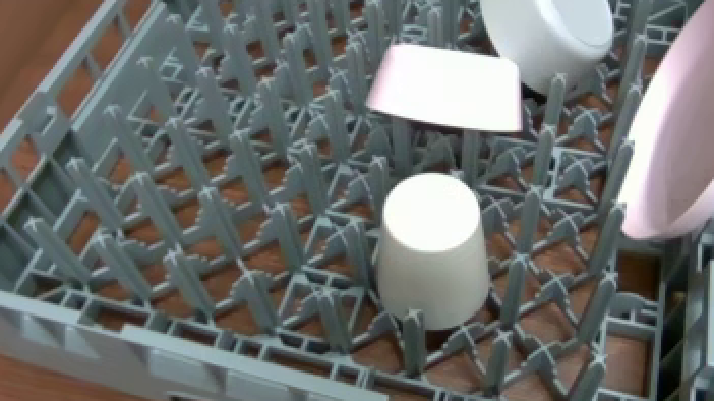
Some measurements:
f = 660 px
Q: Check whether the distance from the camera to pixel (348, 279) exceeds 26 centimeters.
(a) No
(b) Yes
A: (b)
